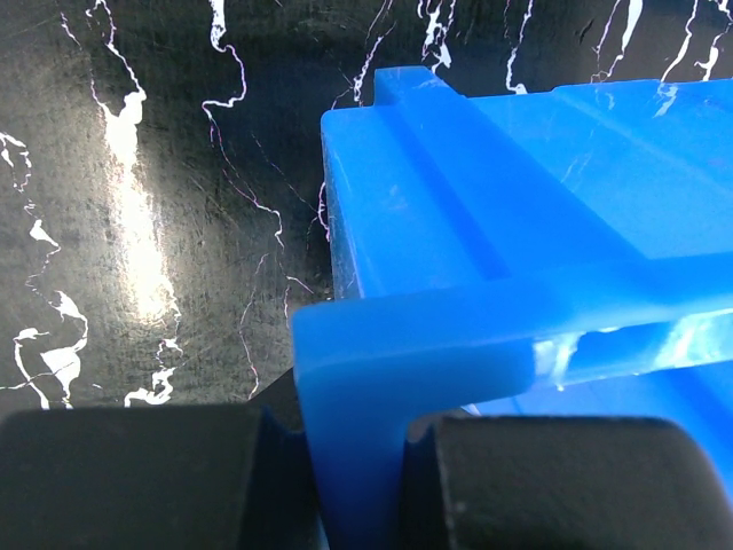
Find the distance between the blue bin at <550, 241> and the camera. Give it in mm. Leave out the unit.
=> 72
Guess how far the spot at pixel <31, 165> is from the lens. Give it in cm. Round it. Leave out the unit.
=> 16
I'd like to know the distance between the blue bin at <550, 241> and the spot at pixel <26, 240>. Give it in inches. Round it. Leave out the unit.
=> 8
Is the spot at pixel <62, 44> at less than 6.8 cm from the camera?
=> no
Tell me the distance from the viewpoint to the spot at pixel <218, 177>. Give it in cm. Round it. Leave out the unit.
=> 19
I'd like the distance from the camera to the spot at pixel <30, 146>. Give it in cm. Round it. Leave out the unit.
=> 16
